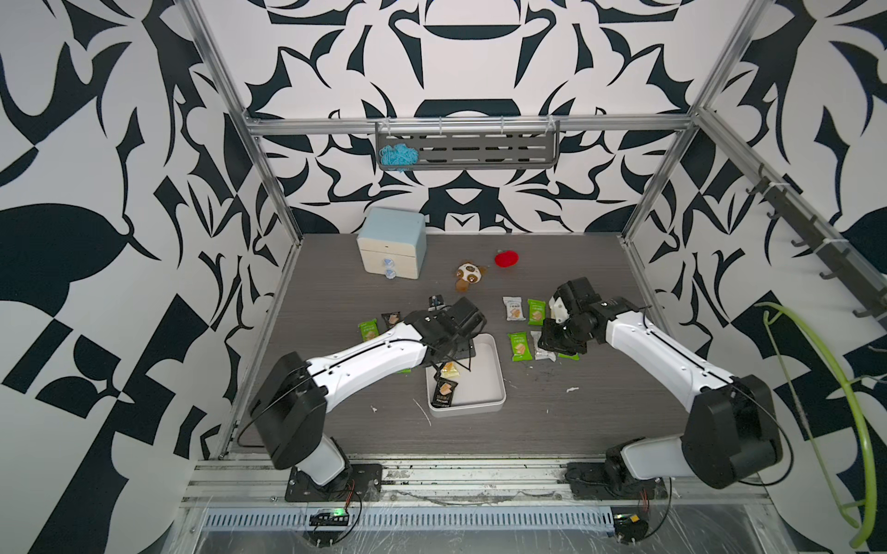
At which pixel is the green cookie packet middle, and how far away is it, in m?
(519, 340), 0.955 m
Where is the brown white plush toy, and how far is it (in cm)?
(468, 273), 108.2 cm
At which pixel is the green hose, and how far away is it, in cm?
(861, 538), 51.8 cm
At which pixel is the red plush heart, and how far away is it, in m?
(508, 259), 1.140 m
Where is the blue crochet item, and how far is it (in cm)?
(400, 156), 92.5 cm
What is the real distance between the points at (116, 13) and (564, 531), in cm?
125.1
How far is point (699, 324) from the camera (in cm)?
93.7
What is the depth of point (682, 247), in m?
0.993
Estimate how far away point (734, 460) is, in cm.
42.8
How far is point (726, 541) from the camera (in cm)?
68.9
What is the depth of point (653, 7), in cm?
75.7
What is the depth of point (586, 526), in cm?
70.6
